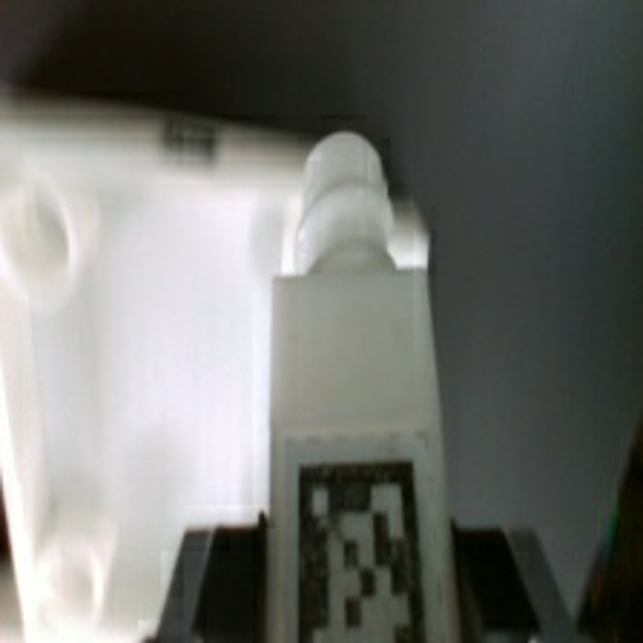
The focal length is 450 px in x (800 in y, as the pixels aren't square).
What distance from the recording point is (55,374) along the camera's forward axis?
222mm

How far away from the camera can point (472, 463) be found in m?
0.256

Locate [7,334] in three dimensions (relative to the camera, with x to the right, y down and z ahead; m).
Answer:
(-0.148, 0.005, 0.211)

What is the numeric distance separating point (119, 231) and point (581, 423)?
248mm

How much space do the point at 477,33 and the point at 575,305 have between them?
98mm

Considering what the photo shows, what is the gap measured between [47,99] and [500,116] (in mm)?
201

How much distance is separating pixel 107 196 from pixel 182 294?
0.132ft

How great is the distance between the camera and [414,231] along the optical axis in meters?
0.216

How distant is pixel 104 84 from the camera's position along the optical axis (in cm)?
19.5

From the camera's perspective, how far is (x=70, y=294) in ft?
0.698

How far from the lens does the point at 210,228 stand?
0.212 metres

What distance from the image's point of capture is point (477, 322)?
0.235 m

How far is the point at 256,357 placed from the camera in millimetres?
231

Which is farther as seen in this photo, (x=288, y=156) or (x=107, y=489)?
(x=107, y=489)

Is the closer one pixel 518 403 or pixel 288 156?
pixel 288 156

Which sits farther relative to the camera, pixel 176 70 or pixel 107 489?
pixel 107 489

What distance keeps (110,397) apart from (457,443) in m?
0.184

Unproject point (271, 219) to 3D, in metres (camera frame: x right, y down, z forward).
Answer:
(-0.026, -0.026, 0.214)

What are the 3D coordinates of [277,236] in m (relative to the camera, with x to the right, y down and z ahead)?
(-0.023, -0.021, 0.216)

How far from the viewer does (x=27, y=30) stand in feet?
0.614

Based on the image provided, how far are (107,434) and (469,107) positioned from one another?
200mm
